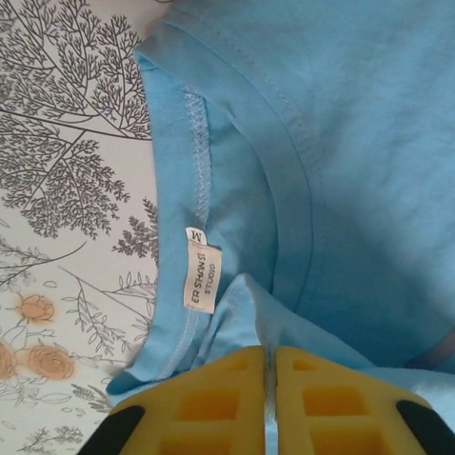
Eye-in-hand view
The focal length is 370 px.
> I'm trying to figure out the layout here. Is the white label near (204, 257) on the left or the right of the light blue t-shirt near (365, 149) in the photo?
Left
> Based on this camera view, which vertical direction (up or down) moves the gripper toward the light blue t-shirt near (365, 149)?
Up
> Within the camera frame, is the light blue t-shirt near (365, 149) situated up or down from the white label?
Up
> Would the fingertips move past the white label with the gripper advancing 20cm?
Yes
